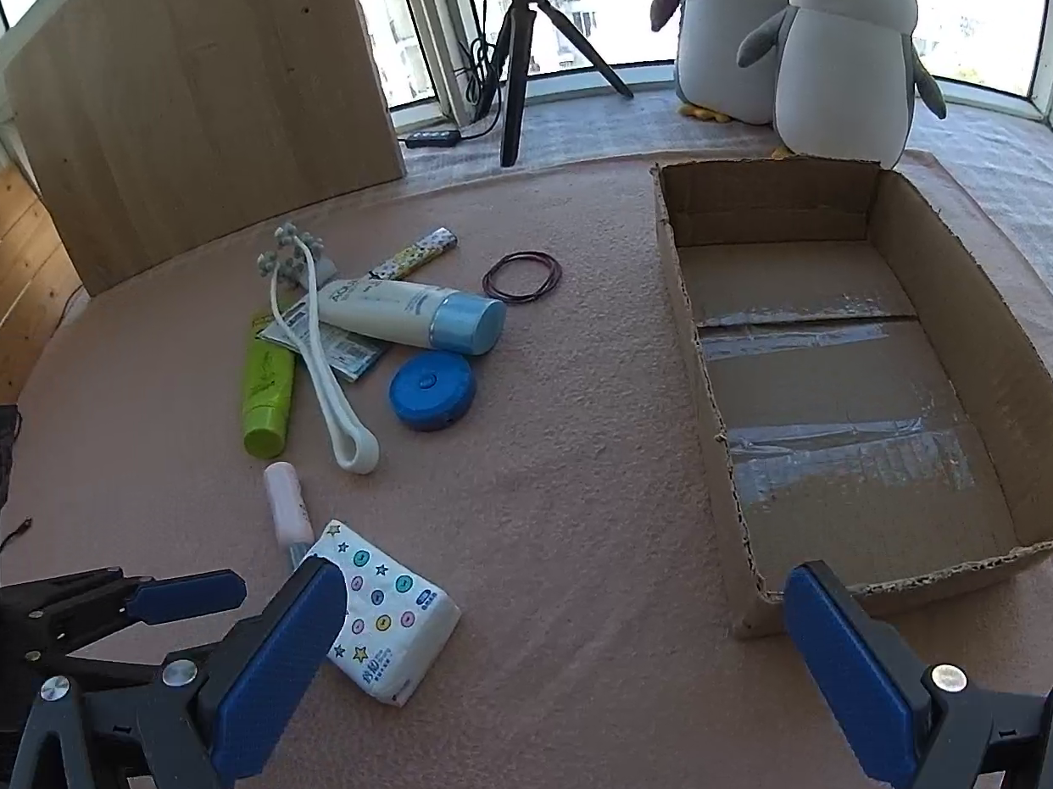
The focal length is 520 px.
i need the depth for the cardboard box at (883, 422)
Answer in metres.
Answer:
The distance between the lens and the cardboard box at (883, 422) is 0.235 m.
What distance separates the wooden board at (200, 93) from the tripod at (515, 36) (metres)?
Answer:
The distance separating the wooden board at (200, 93) and the tripod at (515, 36) is roughly 0.343 m.
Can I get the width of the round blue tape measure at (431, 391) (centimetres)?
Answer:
In reality, the round blue tape measure at (431, 391) is 4.9 cm wide.
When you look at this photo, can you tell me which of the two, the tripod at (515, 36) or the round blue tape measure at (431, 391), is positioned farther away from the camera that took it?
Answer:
When the tripod at (515, 36) and the round blue tape measure at (431, 391) are compared by camera distance, the farther is the tripod.
